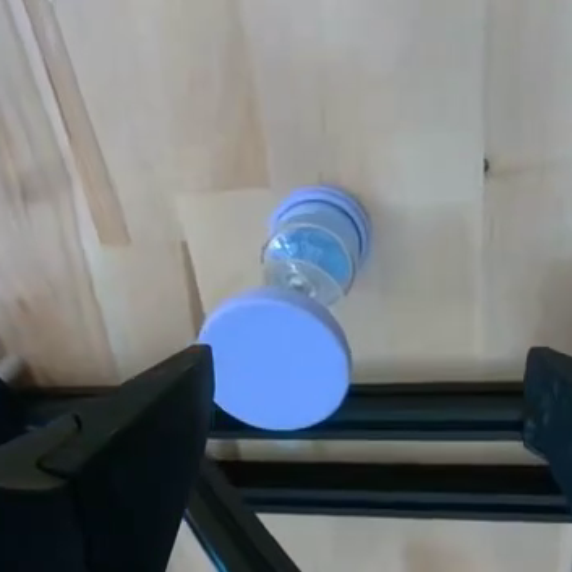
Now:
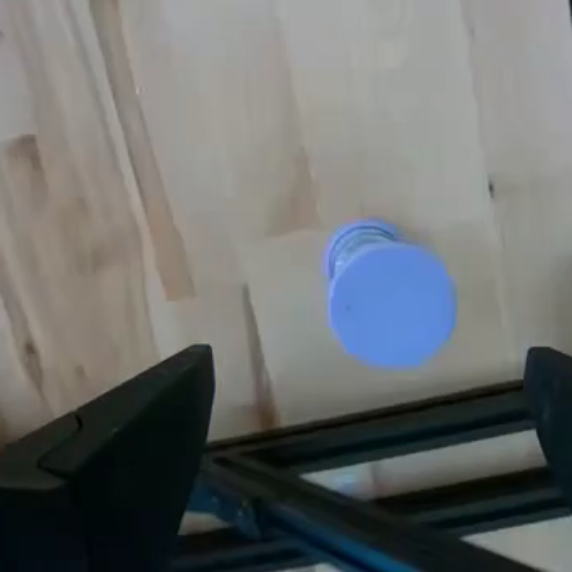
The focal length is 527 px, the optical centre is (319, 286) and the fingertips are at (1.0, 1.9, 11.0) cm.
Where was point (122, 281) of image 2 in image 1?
[54, 219]
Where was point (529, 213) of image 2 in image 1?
[532, 201]
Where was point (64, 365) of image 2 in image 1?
[5, 294]
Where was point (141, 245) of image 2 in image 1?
[70, 181]
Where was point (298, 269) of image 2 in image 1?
[244, 230]
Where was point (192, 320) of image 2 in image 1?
[129, 270]
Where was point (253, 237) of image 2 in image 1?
[193, 190]
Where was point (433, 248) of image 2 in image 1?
[404, 231]
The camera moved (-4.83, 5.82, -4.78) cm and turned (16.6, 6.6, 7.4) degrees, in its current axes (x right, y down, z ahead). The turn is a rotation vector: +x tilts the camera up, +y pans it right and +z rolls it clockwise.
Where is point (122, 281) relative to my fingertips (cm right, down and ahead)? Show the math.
In image 1: (54, 219)
Lens distortion: small
Corrected for the turn = (54, 219) rotated by (-16.6, -6.6, -7.4) degrees = (-29, 415)
Shift in x = -29 − 122 = -151 px
Pixels from centre = -29 − 319 = -348 px
Depth = (focal length × move right − pixels from centre × move ahead) ÷ shift = (527 × (-4.83) − (-348) × (-4.78)) ÷ (-151) = (-2545.41 − 1663.44) ÷ (-151) = -4208.85 ÷ (-151) = 27.9 cm
Right of the camera = (x − centre x) × depth ÷ focal length = (122 − 319) × 27.9 ÷ 527 = -10.4 cm
Down from the camera = (y − centre y) × depth ÷ focal length = (281 − 286) × 27.9 ÷ 527 = -0.3 cm
From the fingertips = (right, down, depth) − fingertips = (-10.4, -0.3, 27.9) − (1.0, 1.9, 11.0) = (-11.4, -2.2, 16.9) cm
Between the fingers? no
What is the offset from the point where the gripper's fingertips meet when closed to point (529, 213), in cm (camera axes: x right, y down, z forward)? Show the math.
In image 1: (532, 201)
Lens distortion: small
Corrected for the turn = (532, 201) rotated by (-16.6, -6.6, -7.4) degrees = (460, 333)
Shift in y = 333 − 213 = 120 px
Pixels from centre = 333 − 286 = 47 px
Depth = (focal length × move down − pixels from centre × move ahead) ÷ shift = (527 × 5.82 − 47 × (-4.78)) ÷ 120 = (3067.14 − (-224.66)) ÷ 120 = 3291.8 ÷ 120 = 27.4 cm
Right of the camera = (x − centre x) × depth ÷ focal length = (529 − 319) × 27.4 ÷ 527 = 10.9 cm
Down from the camera = (y − centre y) × depth ÷ focal length = (213 − 286) × 27.4 ÷ 527 = -3.8 cm
From the fingertips = (right, down, depth) − fingertips = (10.9, -3.8, 27.4) − (1.0, 1.9, 11.0) = (9.9, -5.7, 16.4) cm
Between the fingers? no
